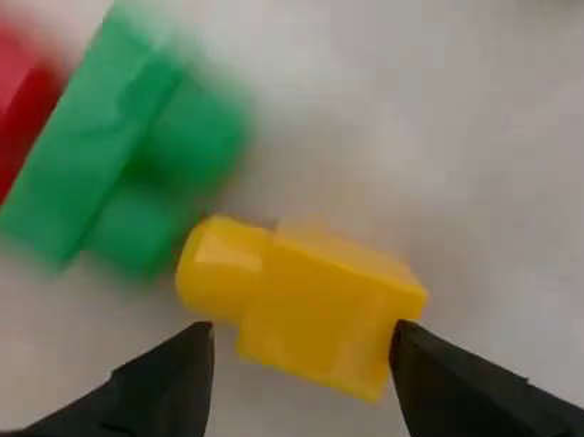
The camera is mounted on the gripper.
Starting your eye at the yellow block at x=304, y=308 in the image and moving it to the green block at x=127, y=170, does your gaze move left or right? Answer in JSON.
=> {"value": "left"}
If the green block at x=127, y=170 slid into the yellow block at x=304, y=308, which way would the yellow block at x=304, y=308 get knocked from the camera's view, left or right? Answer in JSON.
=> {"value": "right"}
